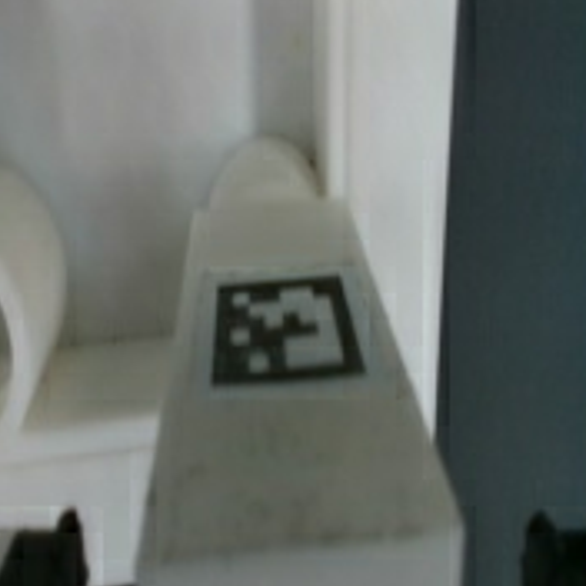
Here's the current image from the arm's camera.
Q: I want to know how far the tagged chair block at 291,421 is from the camera. (in millimetres) Answer in JSON.
A: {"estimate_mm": 65}
Q: More than 40 mm between the camera and the surface at 327,81? Answer in JSON.
A: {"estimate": true}
Q: what depth is the surface at 321,51 at
(in millimetres) Answer in JSON.
A: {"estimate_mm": 115}
Q: For the surface at 511,211 and the surface at 397,44, how much farther from the camera is the first (millimetres)? Answer in JSON.
A: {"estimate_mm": 39}
Q: How far away from the viewer does the surface at 221,58 sit (millimetres)? Answer in JSON.
A: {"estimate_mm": 128}
